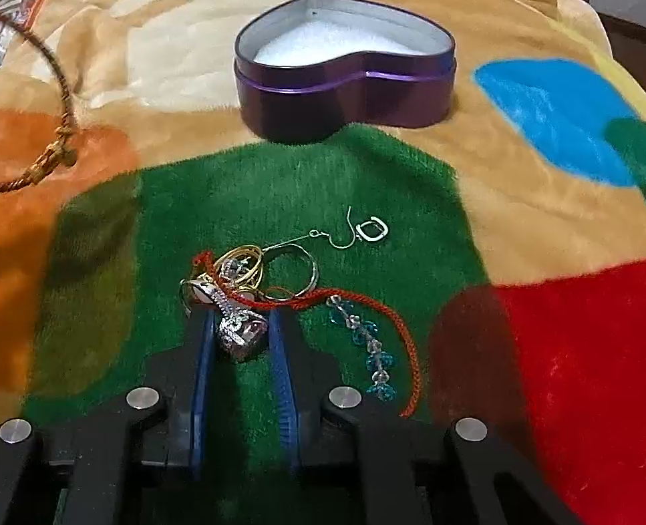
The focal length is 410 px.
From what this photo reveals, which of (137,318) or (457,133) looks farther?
(457,133)

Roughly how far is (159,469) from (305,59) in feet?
0.561

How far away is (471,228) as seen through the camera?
0.451 ft

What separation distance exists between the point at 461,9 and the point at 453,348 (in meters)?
0.233

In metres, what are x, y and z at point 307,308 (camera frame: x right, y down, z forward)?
(-0.005, 0.014, 0.127)

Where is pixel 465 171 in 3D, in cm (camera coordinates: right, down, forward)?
(5.6, -3.3, 15.1)

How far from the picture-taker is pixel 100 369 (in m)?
0.110

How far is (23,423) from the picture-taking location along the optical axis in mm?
59

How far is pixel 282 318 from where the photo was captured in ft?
0.366

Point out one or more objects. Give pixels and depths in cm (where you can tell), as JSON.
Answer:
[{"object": "silver pendant", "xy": [238, 334], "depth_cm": 11.7}, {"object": "red-and-gold braided bracelet", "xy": [1, 110]}, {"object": "heart-shaped purple tin", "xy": [345, 70], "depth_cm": 14.9}, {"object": "blanket", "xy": [582, 150], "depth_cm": 16.0}]

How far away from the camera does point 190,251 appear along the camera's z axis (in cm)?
13.8

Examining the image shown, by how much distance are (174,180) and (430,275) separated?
4.14 inches

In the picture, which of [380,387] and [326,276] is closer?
[380,387]

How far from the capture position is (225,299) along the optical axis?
0.125 meters

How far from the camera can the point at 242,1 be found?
0.241m

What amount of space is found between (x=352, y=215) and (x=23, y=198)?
4.98 inches

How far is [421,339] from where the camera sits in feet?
0.394

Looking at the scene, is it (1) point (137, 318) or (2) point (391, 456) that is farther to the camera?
(1) point (137, 318)
